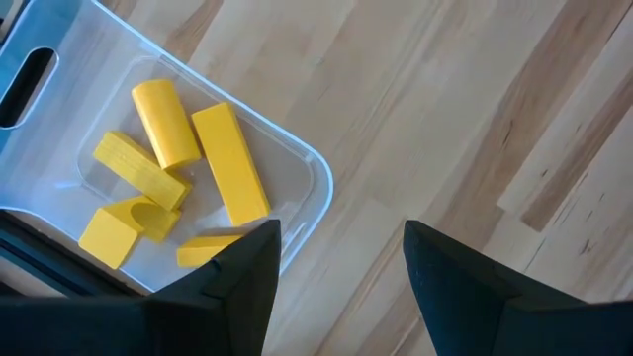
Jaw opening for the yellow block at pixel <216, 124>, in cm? roughly 3.0 centimetres
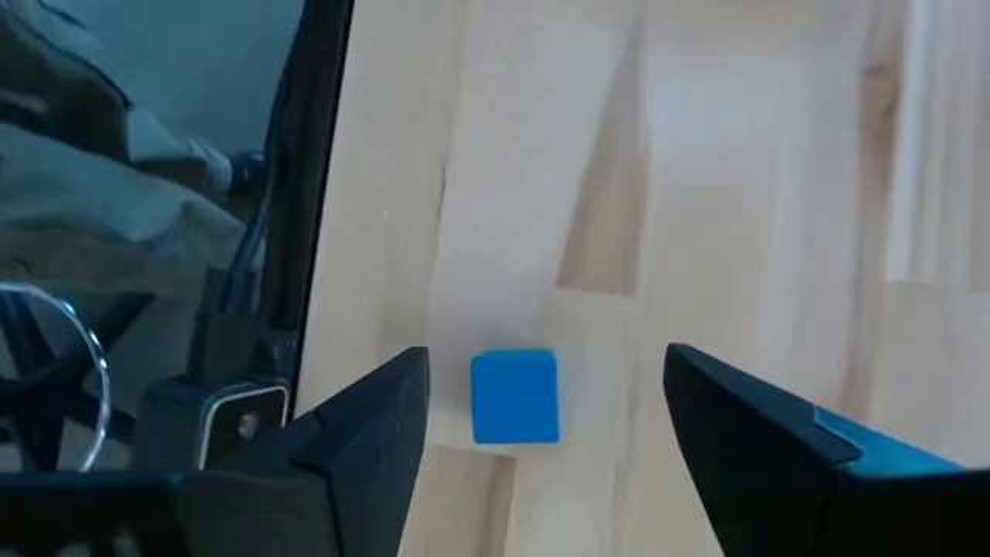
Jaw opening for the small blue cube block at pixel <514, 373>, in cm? roughly 3.0 centimetres
